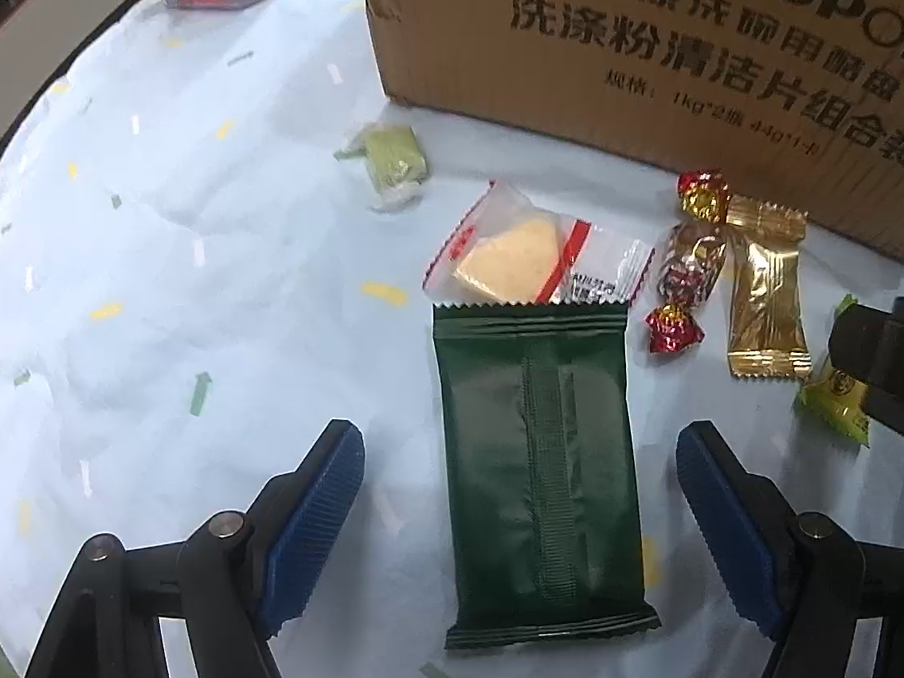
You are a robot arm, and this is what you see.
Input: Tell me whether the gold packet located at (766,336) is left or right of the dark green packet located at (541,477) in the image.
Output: right
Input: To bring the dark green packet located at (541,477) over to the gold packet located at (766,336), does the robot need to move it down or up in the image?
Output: up
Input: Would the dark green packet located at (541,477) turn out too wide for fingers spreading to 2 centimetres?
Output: yes
